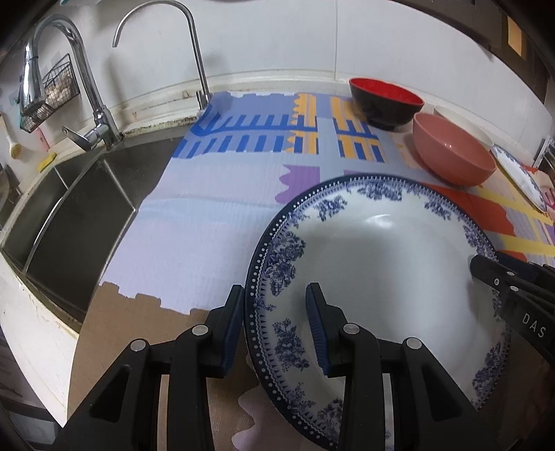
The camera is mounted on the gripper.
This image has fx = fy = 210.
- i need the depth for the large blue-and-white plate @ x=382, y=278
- Estimated at 5.2 in.
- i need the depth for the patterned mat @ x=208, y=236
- Estimated at 6.5 in.
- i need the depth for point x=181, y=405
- Estimated at 1.6 in.
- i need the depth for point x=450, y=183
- Estimated at 7.6 in.
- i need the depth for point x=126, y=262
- Estimated at 6.1 in.
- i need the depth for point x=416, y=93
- Estimated at 11.2 in.
